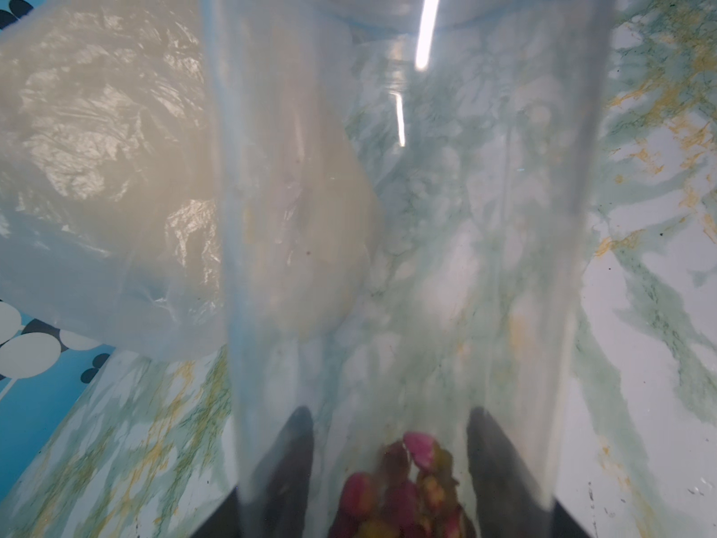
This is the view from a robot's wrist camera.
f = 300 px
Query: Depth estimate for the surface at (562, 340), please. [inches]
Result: 8.4 inches
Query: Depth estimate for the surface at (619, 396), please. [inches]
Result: 7.6 inches
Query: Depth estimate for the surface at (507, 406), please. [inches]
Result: 8.3 inches
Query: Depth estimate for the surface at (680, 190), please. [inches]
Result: 9.0 inches
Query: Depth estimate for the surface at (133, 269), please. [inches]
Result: 5.3 inches
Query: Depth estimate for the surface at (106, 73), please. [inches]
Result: 4.6 inches
